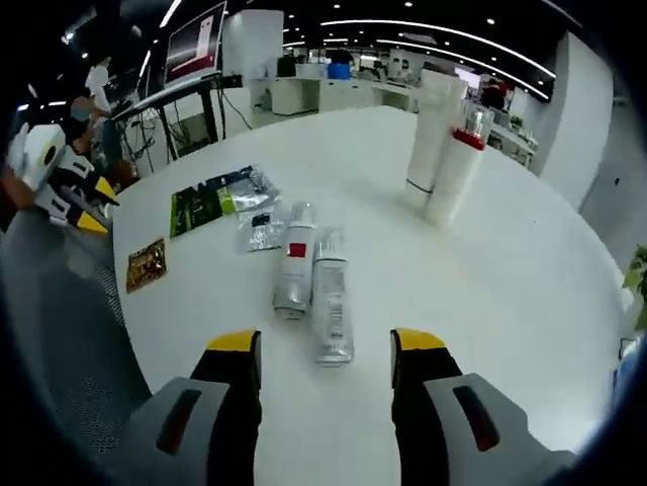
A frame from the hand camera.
Input: What margin of depth does the green sachet located at (202, 208) have over the gold sachet located at (147, 263)?
Output: 0.071 meters
Input: depth of the white tube located at (431, 137)
Output: 0.206 meters
Input: Please tell me the depth of the red-capped bottle located at (455, 172) as seen from the camera.
Output: 0.198 meters
Input: Find the distance between the point at (361, 287) and the camera.
Output: 0.196 meters
Input: Estimate how far the white tube located at (431, 137) lies from the gold sachet located at (147, 263) in the physical scene.
Output: 0.365 meters
Input: What depth would a depth sensor at the camera report for the point at (403, 237)?
Output: 0.245 meters
